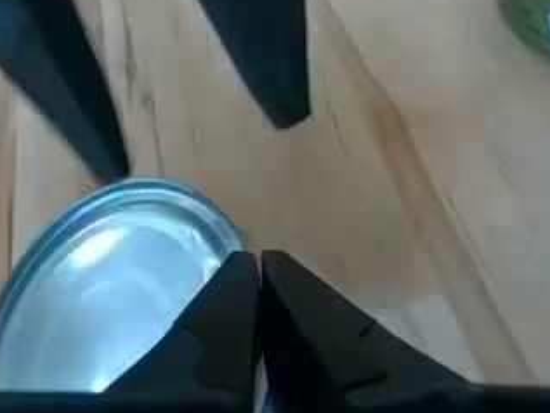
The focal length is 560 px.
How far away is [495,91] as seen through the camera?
179 mm

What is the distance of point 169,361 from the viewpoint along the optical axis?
0.208ft

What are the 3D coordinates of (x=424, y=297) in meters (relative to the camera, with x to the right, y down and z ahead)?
(0.038, 0.024, 0.153)

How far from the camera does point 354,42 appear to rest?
0.669ft

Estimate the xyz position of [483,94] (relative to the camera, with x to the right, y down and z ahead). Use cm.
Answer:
(6.3, -3.5, 18.0)

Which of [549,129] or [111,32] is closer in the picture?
[549,129]

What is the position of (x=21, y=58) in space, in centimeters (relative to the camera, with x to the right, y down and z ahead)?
(-5.2, -3.0, 10.9)

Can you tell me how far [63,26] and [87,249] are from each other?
0.057 meters

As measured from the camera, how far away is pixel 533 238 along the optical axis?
0.506ft

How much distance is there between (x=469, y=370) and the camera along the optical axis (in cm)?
14.2

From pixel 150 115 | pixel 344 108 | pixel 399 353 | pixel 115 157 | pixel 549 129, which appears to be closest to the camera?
pixel 399 353

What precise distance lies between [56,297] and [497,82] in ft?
0.474

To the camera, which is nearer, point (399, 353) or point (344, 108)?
point (399, 353)

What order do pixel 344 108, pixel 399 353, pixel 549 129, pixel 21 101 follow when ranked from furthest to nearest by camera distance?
pixel 21 101
pixel 344 108
pixel 549 129
pixel 399 353

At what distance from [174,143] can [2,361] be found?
97mm

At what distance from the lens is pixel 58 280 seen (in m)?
0.138

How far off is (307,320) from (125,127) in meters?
0.154

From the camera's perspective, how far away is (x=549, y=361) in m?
0.139

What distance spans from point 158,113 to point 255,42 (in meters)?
0.075

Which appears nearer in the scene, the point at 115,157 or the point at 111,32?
the point at 115,157

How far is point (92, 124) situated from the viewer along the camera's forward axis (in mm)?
109

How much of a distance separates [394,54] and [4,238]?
0.508ft

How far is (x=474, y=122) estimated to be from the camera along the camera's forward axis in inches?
6.91
